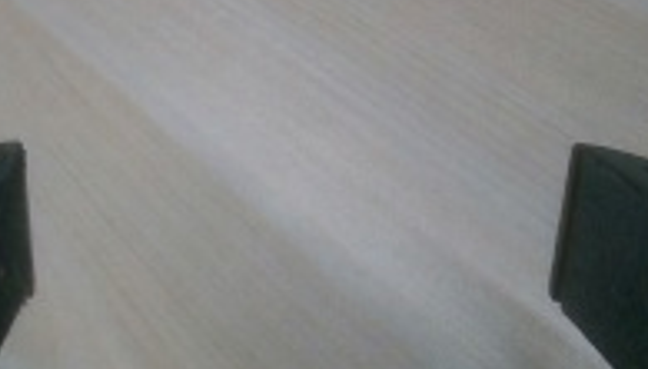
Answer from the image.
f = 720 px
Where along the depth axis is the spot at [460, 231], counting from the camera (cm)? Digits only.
13.9
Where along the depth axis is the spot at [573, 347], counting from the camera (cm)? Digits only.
12.9
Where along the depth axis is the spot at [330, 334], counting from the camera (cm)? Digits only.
13.3
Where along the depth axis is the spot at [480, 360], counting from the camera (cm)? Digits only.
12.9
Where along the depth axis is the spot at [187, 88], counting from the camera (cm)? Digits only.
15.9
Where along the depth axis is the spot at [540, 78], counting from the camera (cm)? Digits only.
15.1
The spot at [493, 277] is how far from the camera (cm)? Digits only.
13.5
